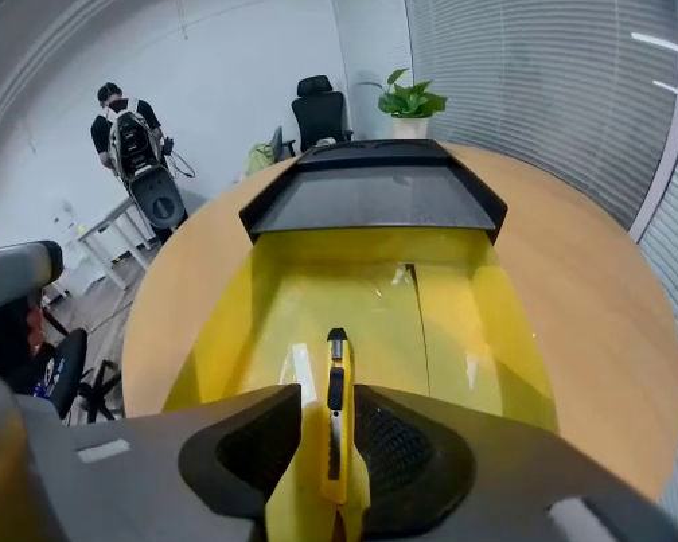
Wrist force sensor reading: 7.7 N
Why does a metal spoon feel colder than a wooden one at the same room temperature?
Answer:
Metal conducts heat away from your hand faster than wood does.
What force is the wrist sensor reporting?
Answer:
7.7 N
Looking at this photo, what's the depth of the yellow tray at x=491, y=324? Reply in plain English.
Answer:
Looking through the camera, the yellow tray at x=491, y=324 is about 123 mm away.
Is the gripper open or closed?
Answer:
The gripper's jaws are partly open, with a yellow utility knife between them.
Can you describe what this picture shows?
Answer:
A gripper is positioned around a yellow utility knife over an open yellow and black box on a round wooden table, with a potted plant, an office chair and a person wearing a backpack-like device in the background.
